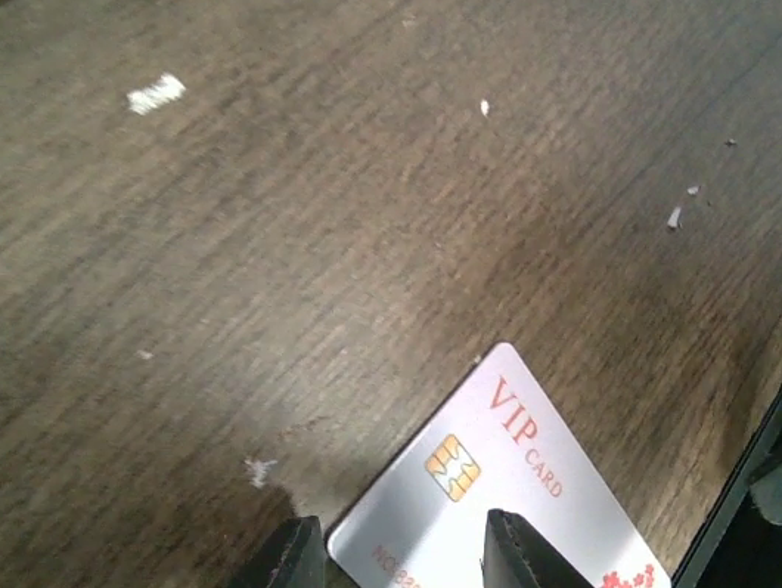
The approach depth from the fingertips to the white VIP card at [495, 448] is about one inch.
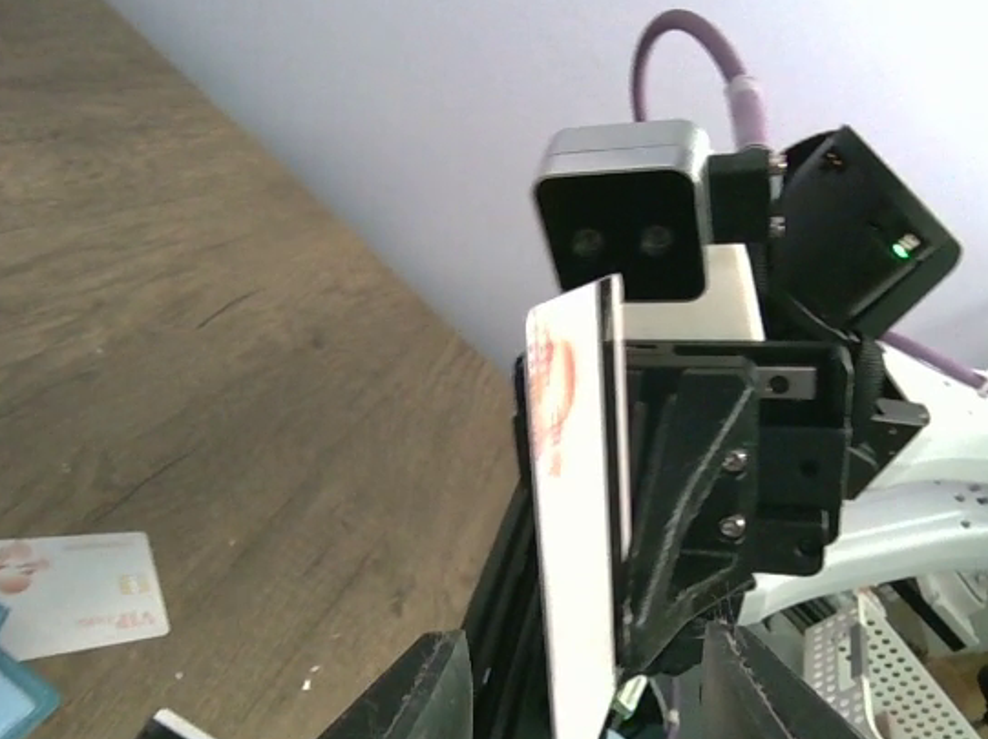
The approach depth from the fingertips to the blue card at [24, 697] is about five inches.
